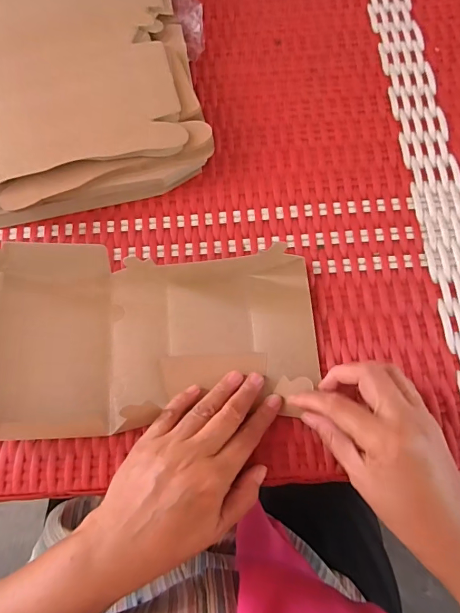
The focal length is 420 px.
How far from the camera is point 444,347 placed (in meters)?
0.35

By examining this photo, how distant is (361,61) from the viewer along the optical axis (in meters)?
0.45

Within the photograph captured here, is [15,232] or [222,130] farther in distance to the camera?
[222,130]

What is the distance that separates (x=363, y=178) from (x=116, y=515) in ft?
1.16

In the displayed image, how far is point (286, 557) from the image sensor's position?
1.353 feet

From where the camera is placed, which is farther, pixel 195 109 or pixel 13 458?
pixel 195 109

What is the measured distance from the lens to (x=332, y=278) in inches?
14.74

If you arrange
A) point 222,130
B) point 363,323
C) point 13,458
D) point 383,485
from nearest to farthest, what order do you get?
point 383,485 → point 13,458 → point 363,323 → point 222,130

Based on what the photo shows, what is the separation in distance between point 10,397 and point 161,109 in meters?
0.28

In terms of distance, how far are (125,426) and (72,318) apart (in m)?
0.10

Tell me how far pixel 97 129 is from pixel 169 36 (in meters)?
0.13

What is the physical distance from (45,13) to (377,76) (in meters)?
0.34

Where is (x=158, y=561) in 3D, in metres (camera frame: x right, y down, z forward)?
(-0.047, 0.163, 0.255)

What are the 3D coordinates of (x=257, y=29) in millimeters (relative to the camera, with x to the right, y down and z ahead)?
(26, -295, 466)

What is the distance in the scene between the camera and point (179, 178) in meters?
0.40

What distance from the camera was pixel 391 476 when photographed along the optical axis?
26.4 centimetres

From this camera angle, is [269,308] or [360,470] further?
[269,308]

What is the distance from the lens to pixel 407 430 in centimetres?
26.8

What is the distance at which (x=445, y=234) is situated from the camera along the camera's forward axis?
15.42 inches

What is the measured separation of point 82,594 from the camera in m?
0.24

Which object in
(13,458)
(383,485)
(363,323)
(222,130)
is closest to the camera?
(383,485)

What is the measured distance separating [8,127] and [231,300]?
0.846 ft

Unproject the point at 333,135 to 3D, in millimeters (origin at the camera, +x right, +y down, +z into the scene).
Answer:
(96, -163, 422)
